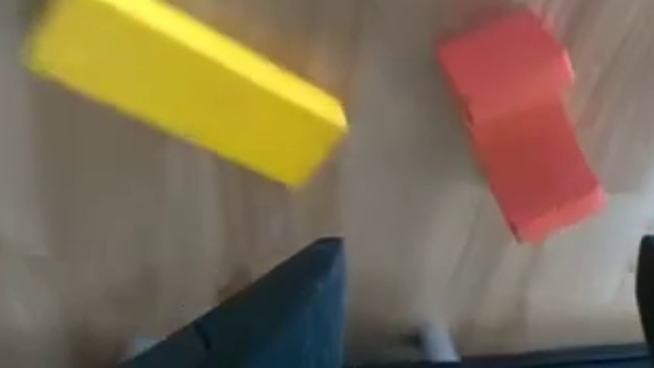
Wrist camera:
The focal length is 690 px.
After rotating the image 360 degrees, does the yellow block @ (117, 43) appear to the left of the red block @ (502, 62)? Return JSON.
Answer:
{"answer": "yes"}
If this picture were rotated 180 degrees, would the yellow block @ (117, 43) end up to the left or right of the red block @ (502, 62)? Return JSON.
Answer:
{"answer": "right"}
